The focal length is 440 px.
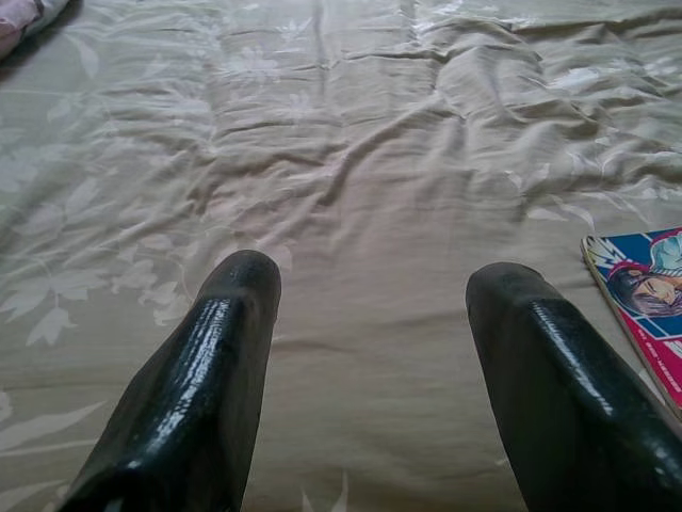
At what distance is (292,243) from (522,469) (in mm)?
303

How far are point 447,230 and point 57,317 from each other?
319 mm

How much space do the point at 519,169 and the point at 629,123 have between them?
6.89 inches

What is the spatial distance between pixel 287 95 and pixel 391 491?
42.0cm

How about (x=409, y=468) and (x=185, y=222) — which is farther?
(x=185, y=222)

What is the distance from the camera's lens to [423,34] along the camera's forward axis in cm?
59.5

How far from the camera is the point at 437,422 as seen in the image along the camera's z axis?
280 millimetres

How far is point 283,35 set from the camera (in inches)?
22.99

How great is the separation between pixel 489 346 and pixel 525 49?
61.7 cm

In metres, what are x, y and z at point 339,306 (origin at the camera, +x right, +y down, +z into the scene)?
(-0.001, 0.039, 0.330)

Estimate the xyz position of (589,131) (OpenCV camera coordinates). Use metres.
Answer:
(0.278, -0.139, 0.471)

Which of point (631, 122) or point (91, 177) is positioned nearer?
point (91, 177)

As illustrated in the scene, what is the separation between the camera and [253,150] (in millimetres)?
436

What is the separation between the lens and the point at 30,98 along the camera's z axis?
0.473 meters

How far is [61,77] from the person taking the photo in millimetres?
503

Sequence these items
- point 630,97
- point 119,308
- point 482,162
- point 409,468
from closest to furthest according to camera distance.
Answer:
point 409,468 < point 119,308 < point 482,162 < point 630,97

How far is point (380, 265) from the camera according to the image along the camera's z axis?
35.5 centimetres

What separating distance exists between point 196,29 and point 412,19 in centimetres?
30.8

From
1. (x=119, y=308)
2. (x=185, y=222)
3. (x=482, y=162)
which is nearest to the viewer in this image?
(x=119, y=308)

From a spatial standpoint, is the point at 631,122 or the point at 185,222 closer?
the point at 185,222

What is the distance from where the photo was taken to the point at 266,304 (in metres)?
0.090

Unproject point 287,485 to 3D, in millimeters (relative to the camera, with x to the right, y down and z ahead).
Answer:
(-33, 140, 260)

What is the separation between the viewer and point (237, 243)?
1.195 feet
